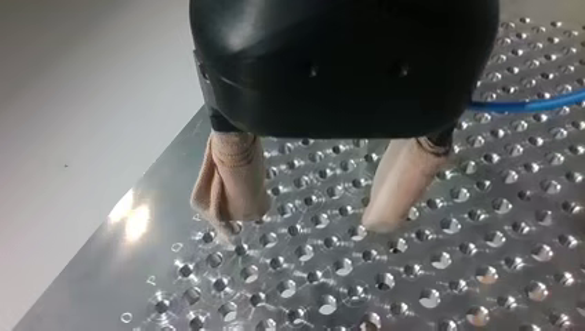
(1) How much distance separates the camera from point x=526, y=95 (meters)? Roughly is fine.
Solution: ~0.25 m
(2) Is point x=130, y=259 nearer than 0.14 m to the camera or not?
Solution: nope
